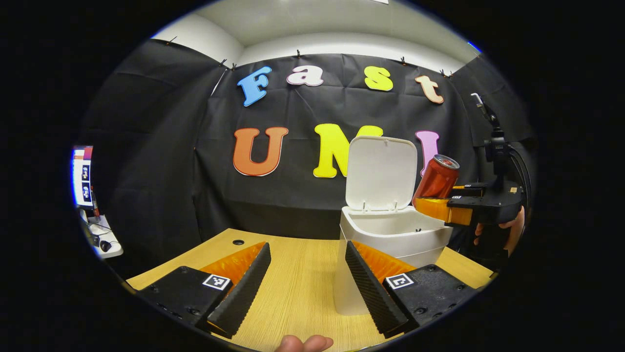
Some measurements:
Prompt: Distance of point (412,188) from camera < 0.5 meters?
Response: Yes.

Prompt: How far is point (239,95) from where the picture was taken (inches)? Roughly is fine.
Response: 30 inches.

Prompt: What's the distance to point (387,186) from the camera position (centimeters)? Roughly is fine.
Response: 34 centimeters.

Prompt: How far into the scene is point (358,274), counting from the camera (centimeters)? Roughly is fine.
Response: 10 centimeters.

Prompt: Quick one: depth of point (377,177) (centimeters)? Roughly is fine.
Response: 34 centimeters.

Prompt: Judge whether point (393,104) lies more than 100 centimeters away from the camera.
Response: No.

